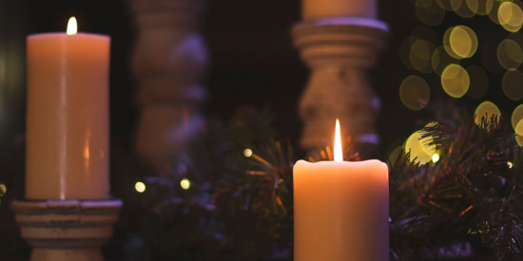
Query: Tell me the distance from the viewpoint to the candle holder near (339, 77).
Result: 34.9 in
Query: Tell me the distance from the viewpoint to the lit candle near (67, 116).
Result: 27.7 in
Query: Tell me the distance from the viewpoint to the candle flame near (338, 143).
Result: 25.4 in
Query: Measure how far the candle holder near (339, 77) and the lit candle near (67, 116) are from each other.
Result: 12.2 in
Query: If you measured the lit candle near (67, 116) with a tape, what would you get along its longest side?
Result: 6.0 in
Query: Edge to edge, how wide is the lit candle near (67, 116)?
Result: 2.7 in
